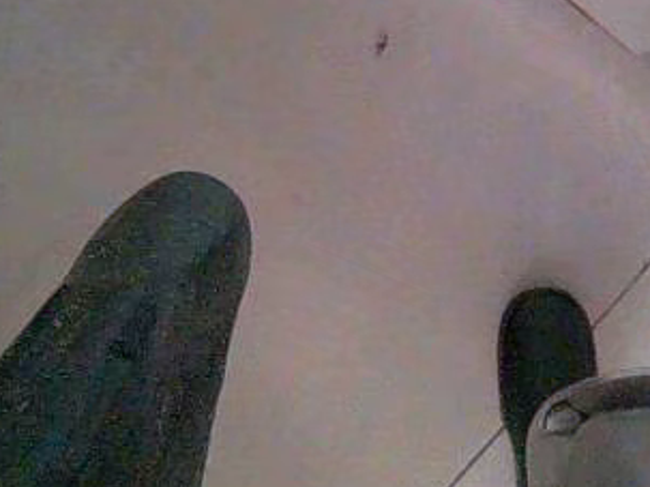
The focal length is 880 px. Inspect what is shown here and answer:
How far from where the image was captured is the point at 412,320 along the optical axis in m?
0.627

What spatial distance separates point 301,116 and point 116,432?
56.9cm

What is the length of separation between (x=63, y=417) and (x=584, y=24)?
23.31 inches

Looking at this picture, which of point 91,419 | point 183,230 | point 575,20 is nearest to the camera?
point 91,419

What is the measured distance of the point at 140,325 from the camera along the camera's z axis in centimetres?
7.4

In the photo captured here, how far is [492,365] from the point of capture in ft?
2.054

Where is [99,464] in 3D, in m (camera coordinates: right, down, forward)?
(-0.016, 0.015, 0.065)

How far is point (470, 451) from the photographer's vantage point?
631 mm

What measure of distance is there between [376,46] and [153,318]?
1.845ft

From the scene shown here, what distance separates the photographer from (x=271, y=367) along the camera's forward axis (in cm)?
64.1

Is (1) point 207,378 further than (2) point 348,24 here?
No

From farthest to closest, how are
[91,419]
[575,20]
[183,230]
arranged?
[575,20], [183,230], [91,419]

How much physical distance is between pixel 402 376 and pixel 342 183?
0.145 m

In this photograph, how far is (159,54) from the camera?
63.9 centimetres

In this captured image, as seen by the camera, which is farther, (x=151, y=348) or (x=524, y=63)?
(x=524, y=63)

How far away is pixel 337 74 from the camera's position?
62.1 cm

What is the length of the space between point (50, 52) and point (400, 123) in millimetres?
258

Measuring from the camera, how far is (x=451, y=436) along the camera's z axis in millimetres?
631

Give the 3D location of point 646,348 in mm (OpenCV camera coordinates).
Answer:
(232, 76, 611)

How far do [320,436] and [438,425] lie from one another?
85 mm

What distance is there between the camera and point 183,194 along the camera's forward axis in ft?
0.326

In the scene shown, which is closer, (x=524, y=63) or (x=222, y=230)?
(x=222, y=230)

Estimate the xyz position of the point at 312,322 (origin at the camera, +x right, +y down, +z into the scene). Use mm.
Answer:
(-8, 56, 635)
